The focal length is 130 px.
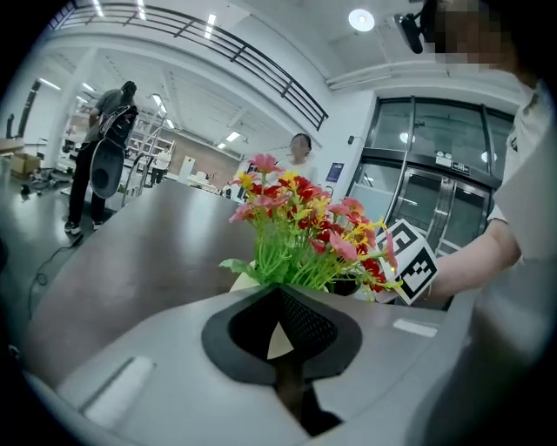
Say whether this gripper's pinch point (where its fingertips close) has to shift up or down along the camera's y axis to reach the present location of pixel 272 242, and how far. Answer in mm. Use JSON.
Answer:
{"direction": "up", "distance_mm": 32}

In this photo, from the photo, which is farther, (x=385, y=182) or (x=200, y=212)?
(x=385, y=182)

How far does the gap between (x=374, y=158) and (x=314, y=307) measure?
3.154m

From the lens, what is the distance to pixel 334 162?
254.4cm

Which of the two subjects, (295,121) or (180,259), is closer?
(180,259)

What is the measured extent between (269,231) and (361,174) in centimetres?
309.1

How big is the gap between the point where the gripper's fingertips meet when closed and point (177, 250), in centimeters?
21.7

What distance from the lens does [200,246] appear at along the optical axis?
0.258 metres

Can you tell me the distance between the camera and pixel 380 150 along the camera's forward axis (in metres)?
2.065

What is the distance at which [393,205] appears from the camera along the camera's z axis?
5.847 feet

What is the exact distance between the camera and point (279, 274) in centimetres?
12.4

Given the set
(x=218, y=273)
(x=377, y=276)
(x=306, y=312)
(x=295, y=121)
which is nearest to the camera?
(x=306, y=312)

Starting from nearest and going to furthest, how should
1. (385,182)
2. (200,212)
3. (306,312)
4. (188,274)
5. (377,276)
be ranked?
(306,312) → (377,276) → (188,274) → (200,212) → (385,182)

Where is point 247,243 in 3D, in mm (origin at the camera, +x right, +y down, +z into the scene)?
(-90, 68, 382)

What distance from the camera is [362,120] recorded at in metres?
2.155

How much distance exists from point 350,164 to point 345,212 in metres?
2.771

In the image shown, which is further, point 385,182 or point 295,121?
point 295,121

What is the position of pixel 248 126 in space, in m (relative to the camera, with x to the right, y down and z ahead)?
(-0.823, -2.637, 3.199)

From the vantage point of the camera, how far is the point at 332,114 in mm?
2757

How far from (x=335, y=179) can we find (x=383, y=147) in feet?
4.372

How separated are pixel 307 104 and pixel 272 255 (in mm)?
3766

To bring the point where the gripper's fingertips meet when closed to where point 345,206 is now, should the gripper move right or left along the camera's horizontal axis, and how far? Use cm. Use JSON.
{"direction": "right", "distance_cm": 6.1}

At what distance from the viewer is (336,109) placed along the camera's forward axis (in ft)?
8.866

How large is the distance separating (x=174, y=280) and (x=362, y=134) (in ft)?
11.028

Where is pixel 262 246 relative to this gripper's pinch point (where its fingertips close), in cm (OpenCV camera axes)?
(-2.3, -2.8, 1.6)

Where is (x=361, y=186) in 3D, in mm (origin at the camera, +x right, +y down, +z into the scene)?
(1702, -684, 2372)

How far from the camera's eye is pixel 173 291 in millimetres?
131
